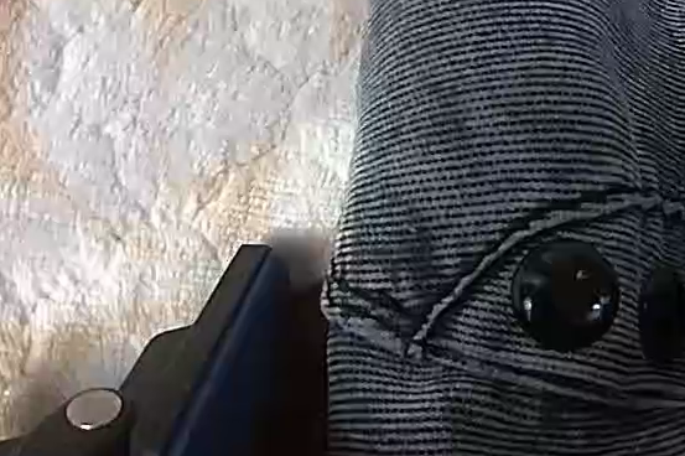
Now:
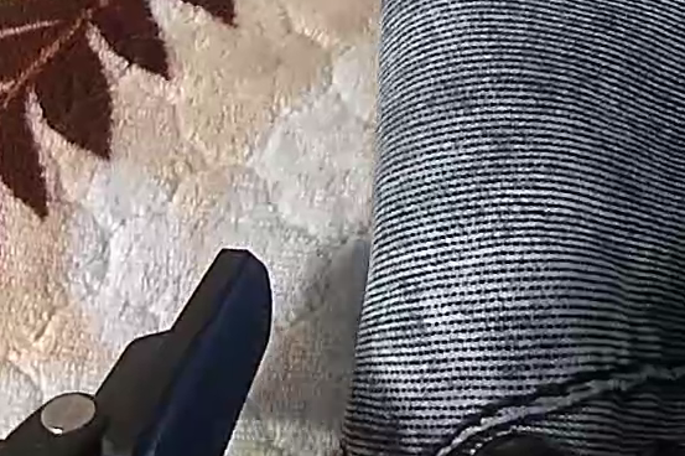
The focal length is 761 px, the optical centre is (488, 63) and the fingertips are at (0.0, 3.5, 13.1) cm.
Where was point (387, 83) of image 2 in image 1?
out of view
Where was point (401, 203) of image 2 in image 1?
[432, 11]
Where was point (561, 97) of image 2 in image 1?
out of view
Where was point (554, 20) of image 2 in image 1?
out of view
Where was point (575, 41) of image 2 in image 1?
out of view
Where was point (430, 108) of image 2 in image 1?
out of view
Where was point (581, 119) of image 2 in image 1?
out of view
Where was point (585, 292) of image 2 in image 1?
[611, 108]
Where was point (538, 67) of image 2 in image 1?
out of view
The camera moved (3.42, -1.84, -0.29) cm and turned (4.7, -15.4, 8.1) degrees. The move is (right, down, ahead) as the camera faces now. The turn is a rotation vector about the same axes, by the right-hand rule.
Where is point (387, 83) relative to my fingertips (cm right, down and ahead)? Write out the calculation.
Match in image 1: out of view, so can't triangulate
Depth ~ 12.5 cm
Right of the camera = (x - centre x) * depth / focal length = (387 - 488) * 12.5 / 761 = -1.7 cm
Down from the camera = (y - centre y) * depth / focal length = (83 - 63) * 12.5 / 761 = 0.3 cm
Offset = (right, down, depth) - fingertips = (-1.7, 0.3, 12.5) - (0.0, 3.5, 13.1) = (-1.7, -3.2, -0.6) cm
Between the fingers? no
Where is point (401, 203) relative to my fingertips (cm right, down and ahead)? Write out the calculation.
Match in image 1: (432, 11)
Lens distortion: small
Without the rotation = (432, 11) rotated by (-4.7, 15.4, -8.1) degrees = (635, 67)
Disparity in x = 635 - 401 = 234 px
Pixels from centre = 635 - 488 = 147 px
Depth = (focal length * move right - pixels from centre * move ahead) / disparity = (761 * 3.42 - 147 * (-0.29)) / 234 = (2602.62 - (-42.63)) / 234 = 2645.25 / 234 = 11.3 cm
Right of the camera = (x - centre x) * depth / focal length = (401 - 488) * 11.3 / 761 = -1.3 cm
Down from the camera = (y - centre y) * depth / focal length = (203 - 63) * 11.3 / 761 = 2.1 cm
Offset = (right, down, depth) - fingertips = (-1.3, 2.1, 11.3) - (0.0, 3.5, 13.1) = (-1.3, -1.4, -1.8) cm
Between the fingers? maybe
